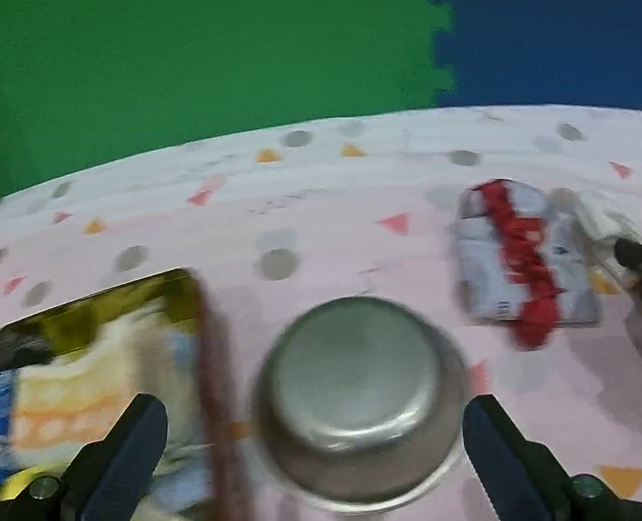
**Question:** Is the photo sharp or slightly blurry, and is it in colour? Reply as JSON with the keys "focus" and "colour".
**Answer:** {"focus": "slightly blurry", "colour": true}

**Question:** Need the farther of the ruffled cloth @ (523,258) and the towel @ (63,409) from the camera. Use a full sentence.
**Answer:** Between the ruffled cloth @ (523,258) and the towel @ (63,409), the one lying at greater depth is the ruffled cloth.

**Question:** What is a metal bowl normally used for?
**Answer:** It is normally used for holding, mixing or serving food.

**Question:** Checking: how far is the gold tray @ (221,436) from my camera right now? Measure in cm. Use a full sentence.
**Answer:** The gold tray @ (221,436) is at a depth of 19.6 centimetres.

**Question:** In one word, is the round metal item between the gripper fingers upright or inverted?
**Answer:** Inverted

**Question:** What's the distance from my viewpoint to the spot @ (588,217)? Measure in cm. Use a full sentence.
**Answer:** Measured from the camera, the spot @ (588,217) is 25.6 centimetres away.

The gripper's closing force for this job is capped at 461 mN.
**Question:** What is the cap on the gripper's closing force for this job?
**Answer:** The closing force is capped at 461 mN.

